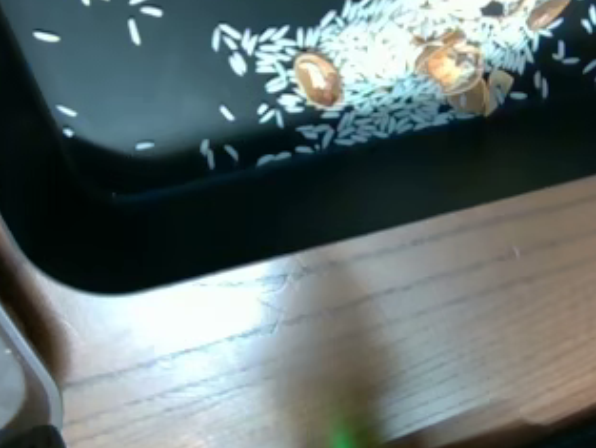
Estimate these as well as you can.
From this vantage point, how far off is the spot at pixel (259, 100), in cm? 20.1 centimetres
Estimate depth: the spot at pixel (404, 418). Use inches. 11.7 inches
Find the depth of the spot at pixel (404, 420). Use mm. 298 millimetres
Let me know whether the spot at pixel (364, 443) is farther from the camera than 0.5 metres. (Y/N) N
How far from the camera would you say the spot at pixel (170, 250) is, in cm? 19.4 centimetres
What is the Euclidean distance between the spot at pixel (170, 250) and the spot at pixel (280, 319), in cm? 7.3 centimetres
